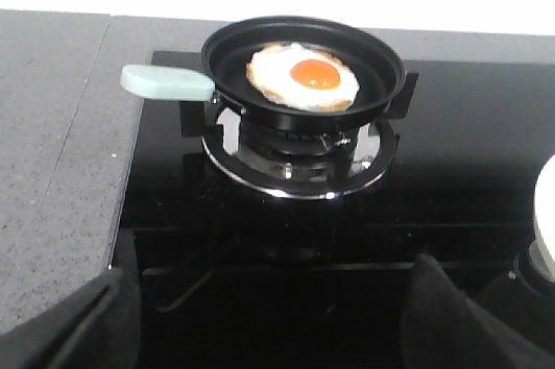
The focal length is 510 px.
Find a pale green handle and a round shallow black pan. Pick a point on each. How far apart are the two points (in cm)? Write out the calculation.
Pale green handle: pixel (164, 81), depth ≈ 32.2 cm
Round shallow black pan: pixel (303, 71), depth ≈ 42.4 cm
Gap across the image ≈ 9.6 cm
Depth gap = 42.4 − 32.2 = 10.2 cm
Distance = √(gap across the image² + depth gap²) = √(9.6² + 10.2²) = 14.0 cm
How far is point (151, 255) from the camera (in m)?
0.359
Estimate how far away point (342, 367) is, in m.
0.306
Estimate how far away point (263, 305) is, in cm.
33.4
